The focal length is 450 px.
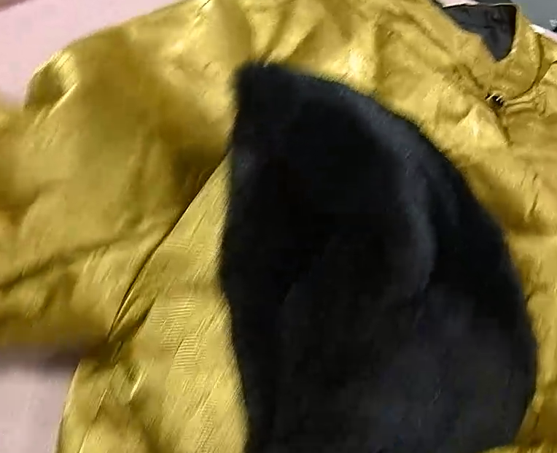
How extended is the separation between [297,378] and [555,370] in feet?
0.483

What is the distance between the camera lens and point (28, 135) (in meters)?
0.178

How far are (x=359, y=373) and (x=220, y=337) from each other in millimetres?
55

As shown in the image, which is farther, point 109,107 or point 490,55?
point 490,55

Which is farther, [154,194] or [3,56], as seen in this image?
[3,56]

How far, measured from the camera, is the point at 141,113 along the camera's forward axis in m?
0.203

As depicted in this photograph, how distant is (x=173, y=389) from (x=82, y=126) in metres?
0.126

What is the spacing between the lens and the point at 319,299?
0.162m

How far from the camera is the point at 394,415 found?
0.519 ft

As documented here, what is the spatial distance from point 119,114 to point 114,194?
0.145 ft

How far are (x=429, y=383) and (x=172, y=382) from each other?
0.102 m

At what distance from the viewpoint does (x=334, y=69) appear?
253 mm

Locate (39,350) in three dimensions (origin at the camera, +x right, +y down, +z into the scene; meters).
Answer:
(-0.110, 0.054, 0.178)

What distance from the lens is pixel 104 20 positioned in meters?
0.299

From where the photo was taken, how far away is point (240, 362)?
16.1 cm

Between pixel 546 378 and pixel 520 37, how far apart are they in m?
0.293

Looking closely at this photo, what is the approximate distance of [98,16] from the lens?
0.301 m

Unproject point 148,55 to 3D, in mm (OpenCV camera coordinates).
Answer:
(-66, -97, 225)

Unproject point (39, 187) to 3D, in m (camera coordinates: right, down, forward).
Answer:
(-0.101, -0.021, 0.173)

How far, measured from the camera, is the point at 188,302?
16.8cm
